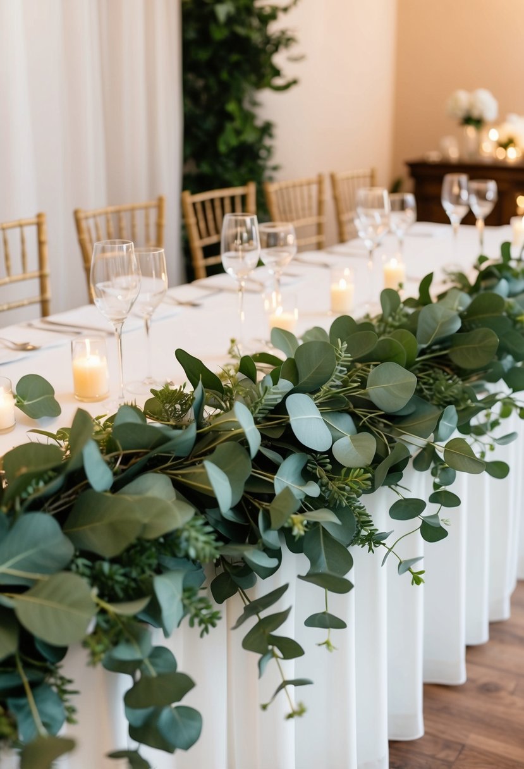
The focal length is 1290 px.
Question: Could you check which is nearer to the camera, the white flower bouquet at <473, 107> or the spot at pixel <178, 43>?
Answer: The spot at pixel <178, 43>, it seems.

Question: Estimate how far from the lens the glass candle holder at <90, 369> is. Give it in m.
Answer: It's about 1.7 m away.

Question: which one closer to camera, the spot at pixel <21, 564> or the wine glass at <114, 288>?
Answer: The spot at pixel <21, 564> sits closer.

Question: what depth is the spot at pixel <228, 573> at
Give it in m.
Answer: It's roughly 1.4 m from the lens.

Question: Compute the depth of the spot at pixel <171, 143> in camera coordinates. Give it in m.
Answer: The depth is 3.9 m.

